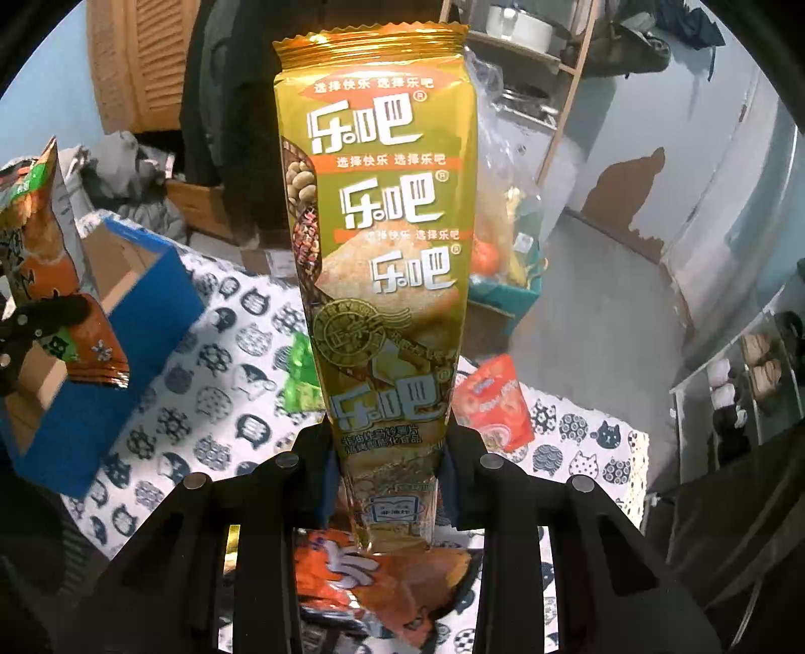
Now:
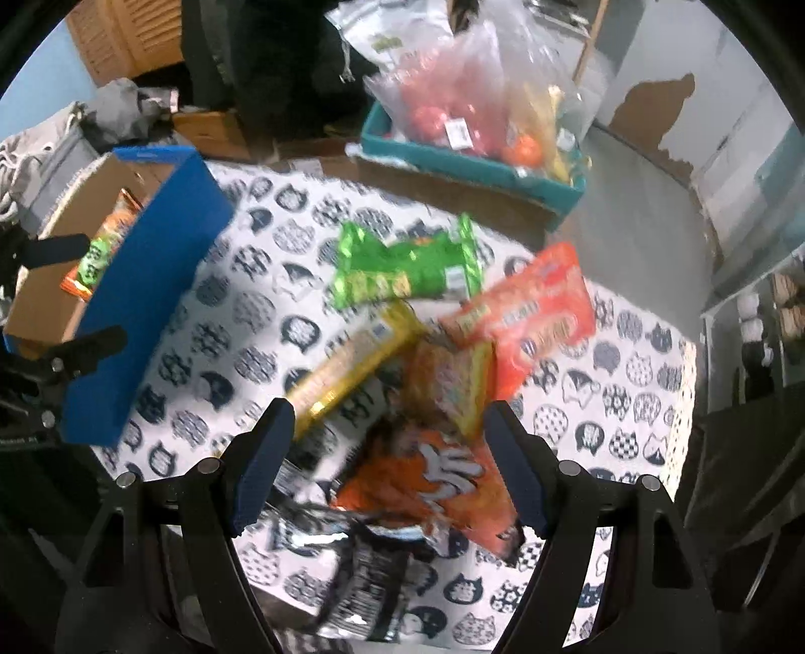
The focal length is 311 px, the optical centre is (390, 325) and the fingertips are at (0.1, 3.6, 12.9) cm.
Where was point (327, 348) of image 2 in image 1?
[275, 447]
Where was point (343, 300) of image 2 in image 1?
[293, 405]
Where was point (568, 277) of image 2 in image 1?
[503, 392]
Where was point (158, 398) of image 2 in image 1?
[124, 466]
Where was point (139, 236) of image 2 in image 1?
[120, 318]
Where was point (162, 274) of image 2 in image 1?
[136, 357]
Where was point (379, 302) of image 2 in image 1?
[324, 411]
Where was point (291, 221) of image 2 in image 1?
[253, 324]
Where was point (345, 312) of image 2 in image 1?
[294, 416]
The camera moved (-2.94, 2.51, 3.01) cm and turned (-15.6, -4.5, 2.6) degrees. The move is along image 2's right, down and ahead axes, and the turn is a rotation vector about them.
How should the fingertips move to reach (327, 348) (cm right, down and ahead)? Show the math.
Same point in image 1: (275, 447)
Lens distortion: too large to triangulate
Estimated depth ≈ 28.2 cm
Right of the camera = (x − centre x) × depth / focal length = (327 − 390) × 28.2 / 311 = -5.7 cm
Down from the camera = (y − centre y) × depth / focal length = (348 − 325) × 28.2 / 311 = 2.1 cm
From the fingertips = (right, down, depth) − fingertips = (-5.7, 2.1, 28.2) − (0.1, 3.6, 12.9) = (-5.8, -1.5, 15.3) cm
Would closing now pinch that exact spot? no
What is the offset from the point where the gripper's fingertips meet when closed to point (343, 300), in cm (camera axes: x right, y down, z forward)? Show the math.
Same point in image 1: (293, 405)
Lens distortion: too large to triangulate
Estimated depth ≈ 28.7 cm
Right of the camera = (x − centre x) × depth / focal length = (343 − 390) × 28.7 / 311 = -4.3 cm
Down from the camera = (y − centre y) × depth / focal length = (300 − 325) × 28.7 / 311 = -2.3 cm
From the fingertips = (right, down, depth) − fingertips = (-4.3, -2.3, 28.7) − (0.1, 3.6, 12.9) = (-4.4, -5.9, 15.8) cm
Would closing now pinch that exact spot? no
